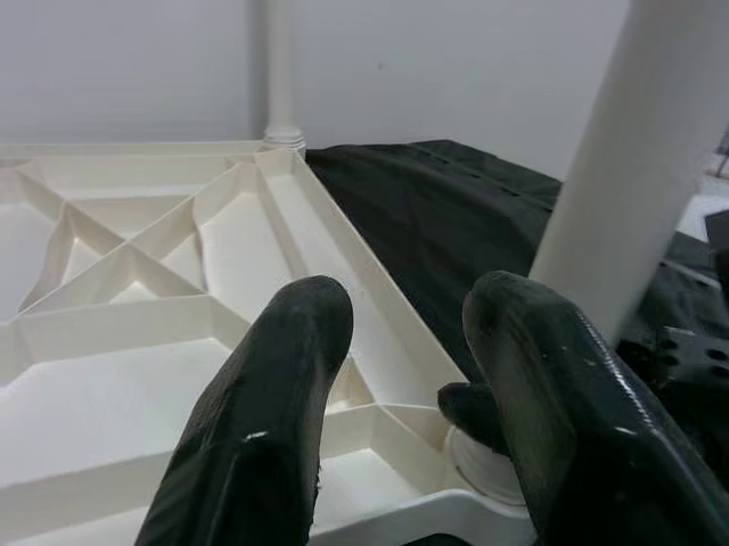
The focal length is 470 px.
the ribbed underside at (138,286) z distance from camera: 30 cm
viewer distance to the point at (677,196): 15 cm
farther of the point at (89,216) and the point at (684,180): the point at (89,216)
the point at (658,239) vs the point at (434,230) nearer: the point at (658,239)
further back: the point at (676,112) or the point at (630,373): the point at (676,112)
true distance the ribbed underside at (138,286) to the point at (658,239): 28 cm
